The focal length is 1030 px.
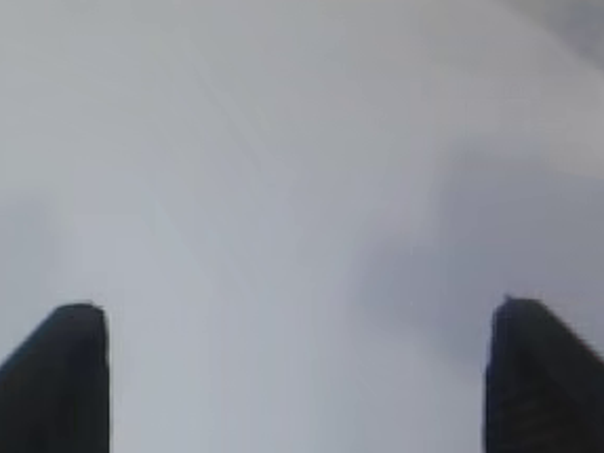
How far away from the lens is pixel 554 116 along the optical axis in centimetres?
32.9

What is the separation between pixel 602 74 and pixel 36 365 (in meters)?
0.269

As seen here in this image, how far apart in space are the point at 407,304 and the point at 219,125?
81mm

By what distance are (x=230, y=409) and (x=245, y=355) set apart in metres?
0.016

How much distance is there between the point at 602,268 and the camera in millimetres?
315

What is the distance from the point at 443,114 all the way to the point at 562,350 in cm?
22.8

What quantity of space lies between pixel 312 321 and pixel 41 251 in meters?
0.085

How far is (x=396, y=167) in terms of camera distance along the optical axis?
324 mm

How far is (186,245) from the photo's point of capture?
31.7 centimetres

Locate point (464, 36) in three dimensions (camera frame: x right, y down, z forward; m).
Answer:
(0.053, -0.062, 0.337)

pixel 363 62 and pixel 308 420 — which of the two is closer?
pixel 308 420

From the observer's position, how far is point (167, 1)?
340 mm

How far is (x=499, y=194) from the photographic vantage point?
32.1 centimetres

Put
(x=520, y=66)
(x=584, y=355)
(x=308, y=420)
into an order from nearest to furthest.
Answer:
1. (x=584, y=355)
2. (x=308, y=420)
3. (x=520, y=66)

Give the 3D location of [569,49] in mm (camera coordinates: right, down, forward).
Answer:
(87, -58, 335)

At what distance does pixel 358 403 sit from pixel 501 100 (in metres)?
0.105

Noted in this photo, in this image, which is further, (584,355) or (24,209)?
(24,209)

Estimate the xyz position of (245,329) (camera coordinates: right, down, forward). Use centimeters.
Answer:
(-1.7, 3.0, 31.0)

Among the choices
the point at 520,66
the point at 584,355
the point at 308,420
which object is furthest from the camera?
the point at 520,66

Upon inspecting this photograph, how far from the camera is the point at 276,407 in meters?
0.304

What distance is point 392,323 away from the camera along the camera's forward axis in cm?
31.1

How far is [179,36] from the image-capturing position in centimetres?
33.7
